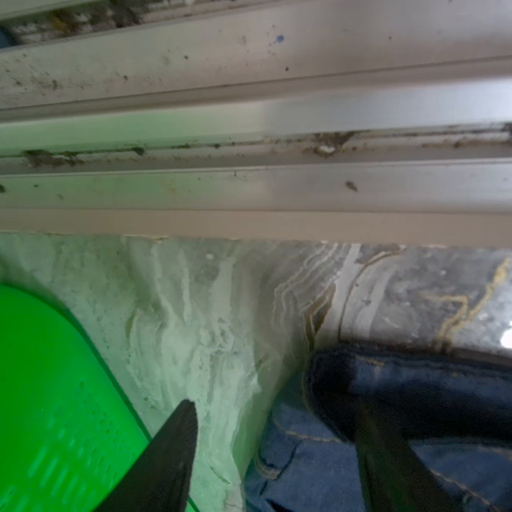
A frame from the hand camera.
If this picture were rotated 90 degrees clockwise, which of the waistband located at column 504, row 412 or the aluminium rail located at column 282, row 132 would be further left? the waistband
To centre the waistband located at column 504, row 412 in the photo, should the camera be panned right or left? right
If the photo is rotated 90 degrees clockwise, which ends up farther right: the aluminium rail located at column 282, row 132 or the waistband located at column 504, row 412? the aluminium rail
To move the aluminium rail located at column 282, row 132 onto the spot of the waistband located at column 504, row 412 by the shortest path, which way does it go in the image, right or left? right
